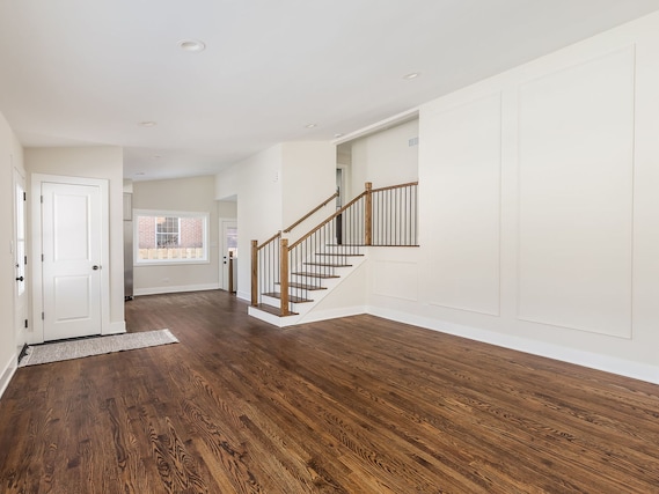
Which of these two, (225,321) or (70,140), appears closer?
(70,140)

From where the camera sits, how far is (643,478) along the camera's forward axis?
1.78m

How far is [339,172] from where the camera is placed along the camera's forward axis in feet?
27.0

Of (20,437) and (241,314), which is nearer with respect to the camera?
(20,437)

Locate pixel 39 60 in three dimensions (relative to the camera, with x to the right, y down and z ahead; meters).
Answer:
(-2.13, -1.38, 2.82)

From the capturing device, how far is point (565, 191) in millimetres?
3520

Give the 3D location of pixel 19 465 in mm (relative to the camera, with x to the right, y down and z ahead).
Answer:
(-1693, 1196, 2093)

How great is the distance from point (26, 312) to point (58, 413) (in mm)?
2651

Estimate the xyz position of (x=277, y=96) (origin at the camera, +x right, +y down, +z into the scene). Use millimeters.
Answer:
(-562, -1636, 4059)

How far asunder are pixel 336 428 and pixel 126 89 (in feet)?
11.3

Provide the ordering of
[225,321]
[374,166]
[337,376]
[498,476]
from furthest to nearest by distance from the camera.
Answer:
[374,166], [225,321], [337,376], [498,476]

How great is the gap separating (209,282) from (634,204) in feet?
28.4

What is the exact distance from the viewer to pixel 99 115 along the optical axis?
4038 mm

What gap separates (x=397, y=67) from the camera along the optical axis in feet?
11.7

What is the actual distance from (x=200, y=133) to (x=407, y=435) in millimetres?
4645

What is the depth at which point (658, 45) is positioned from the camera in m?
2.89

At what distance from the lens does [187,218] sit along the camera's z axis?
30.7 ft

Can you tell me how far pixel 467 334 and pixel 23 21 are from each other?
4787mm

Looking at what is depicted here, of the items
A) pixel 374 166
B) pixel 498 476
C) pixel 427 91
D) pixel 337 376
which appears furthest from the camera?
pixel 374 166

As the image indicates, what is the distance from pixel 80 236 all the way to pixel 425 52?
471 centimetres

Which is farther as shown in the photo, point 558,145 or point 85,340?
point 85,340

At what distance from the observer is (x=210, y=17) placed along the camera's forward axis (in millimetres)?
2525

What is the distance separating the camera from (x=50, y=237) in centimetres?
477
